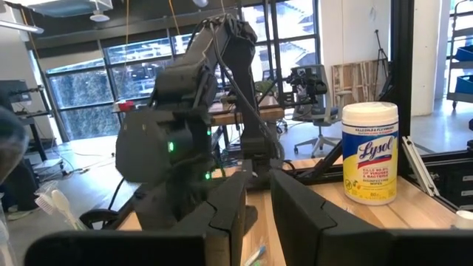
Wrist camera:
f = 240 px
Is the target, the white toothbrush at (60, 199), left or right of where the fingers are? left
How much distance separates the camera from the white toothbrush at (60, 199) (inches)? 13.3 inches
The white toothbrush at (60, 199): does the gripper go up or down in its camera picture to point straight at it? down
